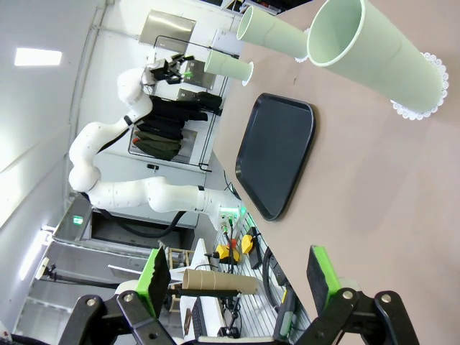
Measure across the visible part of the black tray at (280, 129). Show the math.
Real size ≈ 26.5 cm
Edge pixels: (256, 205), (291, 99)
Apparent size = √((291 − 256)² + (205 − 99)²) = 112 px
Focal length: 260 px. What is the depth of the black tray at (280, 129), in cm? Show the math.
Distance from the camera = focal length × real size ÷ apparent size = 260 × 26.5 ÷ 112 = 61.5 cm
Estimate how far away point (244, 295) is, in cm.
87.7
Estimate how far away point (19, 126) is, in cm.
199.9
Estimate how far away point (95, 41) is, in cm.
338.7
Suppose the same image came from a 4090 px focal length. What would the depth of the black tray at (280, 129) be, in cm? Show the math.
Distance from the camera = focal length × real size ÷ apparent size = 4090 × 26.5 ÷ 112 = 967.7 cm
